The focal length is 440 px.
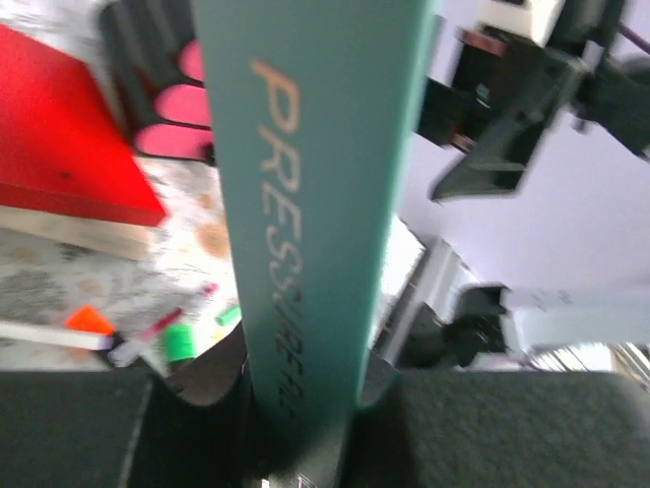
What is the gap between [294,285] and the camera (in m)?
0.061

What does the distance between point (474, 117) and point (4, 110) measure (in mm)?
389

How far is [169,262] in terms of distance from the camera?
44.8 cm

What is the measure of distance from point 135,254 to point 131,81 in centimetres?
19.2

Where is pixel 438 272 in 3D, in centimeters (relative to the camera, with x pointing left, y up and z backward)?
(-20.3, -5.2, -80.0)

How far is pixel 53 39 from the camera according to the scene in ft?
1.633

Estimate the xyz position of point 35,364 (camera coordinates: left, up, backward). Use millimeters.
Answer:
(226, -94, -324)

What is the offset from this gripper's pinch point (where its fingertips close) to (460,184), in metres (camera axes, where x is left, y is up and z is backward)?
(-0.108, 0.063, -0.172)

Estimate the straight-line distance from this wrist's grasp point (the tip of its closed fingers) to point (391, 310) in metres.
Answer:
0.527

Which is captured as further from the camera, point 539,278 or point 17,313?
point 539,278

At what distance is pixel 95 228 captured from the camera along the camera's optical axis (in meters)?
0.375

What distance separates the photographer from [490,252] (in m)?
0.863

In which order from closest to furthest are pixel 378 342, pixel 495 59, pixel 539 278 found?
pixel 495 59 < pixel 378 342 < pixel 539 278

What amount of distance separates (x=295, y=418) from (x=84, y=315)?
0.335 metres

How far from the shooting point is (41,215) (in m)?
0.333

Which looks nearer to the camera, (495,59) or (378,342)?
(495,59)

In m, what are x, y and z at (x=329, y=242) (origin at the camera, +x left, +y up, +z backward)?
(0.000, 0.000, -0.053)

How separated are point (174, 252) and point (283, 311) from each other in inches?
16.64

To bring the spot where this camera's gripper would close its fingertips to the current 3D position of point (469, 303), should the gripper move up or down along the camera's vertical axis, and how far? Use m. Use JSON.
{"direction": "down", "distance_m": 0.054}

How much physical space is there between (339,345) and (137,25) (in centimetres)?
49.9

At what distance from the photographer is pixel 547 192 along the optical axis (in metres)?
0.773

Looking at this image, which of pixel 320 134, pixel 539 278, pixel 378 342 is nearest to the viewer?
pixel 320 134

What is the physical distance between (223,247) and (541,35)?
1.203ft

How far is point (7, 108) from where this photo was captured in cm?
34.4

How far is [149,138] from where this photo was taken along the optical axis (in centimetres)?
47.1

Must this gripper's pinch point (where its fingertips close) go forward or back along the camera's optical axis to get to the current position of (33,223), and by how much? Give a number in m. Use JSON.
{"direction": "forward", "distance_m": 0.182}

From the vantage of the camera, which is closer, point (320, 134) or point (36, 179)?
point (320, 134)
